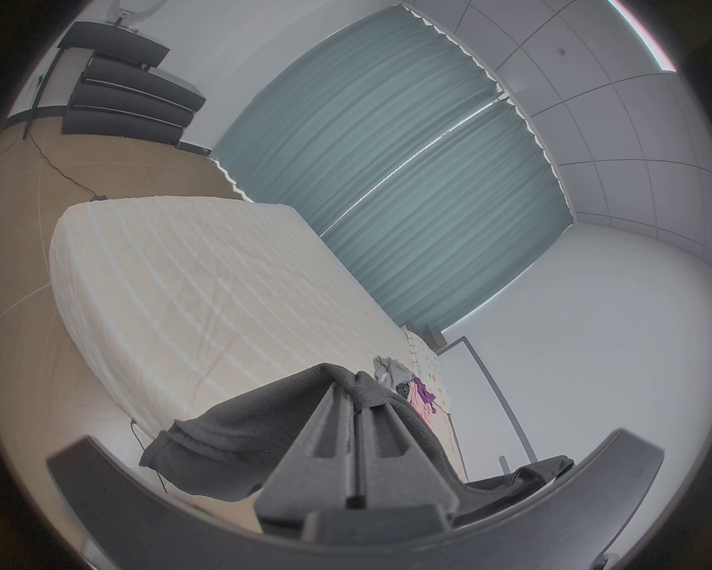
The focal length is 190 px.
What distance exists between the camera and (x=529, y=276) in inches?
64.48

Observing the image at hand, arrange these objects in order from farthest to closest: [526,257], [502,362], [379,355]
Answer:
[526,257], [502,362], [379,355]

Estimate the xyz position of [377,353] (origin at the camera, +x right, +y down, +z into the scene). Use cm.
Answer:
(12.1, 38.3, 103.0)

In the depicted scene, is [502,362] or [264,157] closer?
[502,362]

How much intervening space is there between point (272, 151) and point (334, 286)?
1576 mm

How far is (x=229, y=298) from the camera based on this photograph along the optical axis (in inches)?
19.12

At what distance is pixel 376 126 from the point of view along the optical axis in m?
1.447

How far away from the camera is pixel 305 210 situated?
1.769 meters

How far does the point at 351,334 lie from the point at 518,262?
2.067m

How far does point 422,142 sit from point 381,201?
69.0 cm

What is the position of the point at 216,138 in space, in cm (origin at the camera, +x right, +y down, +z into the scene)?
(-149.1, -155.9, 145.2)

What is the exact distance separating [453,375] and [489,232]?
1437 millimetres

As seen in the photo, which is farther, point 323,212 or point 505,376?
point 323,212

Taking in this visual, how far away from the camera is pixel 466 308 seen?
2003mm

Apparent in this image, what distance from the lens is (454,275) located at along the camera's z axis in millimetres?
1877

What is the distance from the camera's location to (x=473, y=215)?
1.640m

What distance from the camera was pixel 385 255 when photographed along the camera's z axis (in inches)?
73.46

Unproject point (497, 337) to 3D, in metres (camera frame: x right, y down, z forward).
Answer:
(1.294, 0.479, 1.472)

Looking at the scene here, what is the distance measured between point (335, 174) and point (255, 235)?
1.199m

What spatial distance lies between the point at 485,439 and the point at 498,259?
1.703 m

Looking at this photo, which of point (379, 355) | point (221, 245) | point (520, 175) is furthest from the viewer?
point (520, 175)

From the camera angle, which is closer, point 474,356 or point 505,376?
point 505,376

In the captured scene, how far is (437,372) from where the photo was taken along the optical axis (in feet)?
4.662
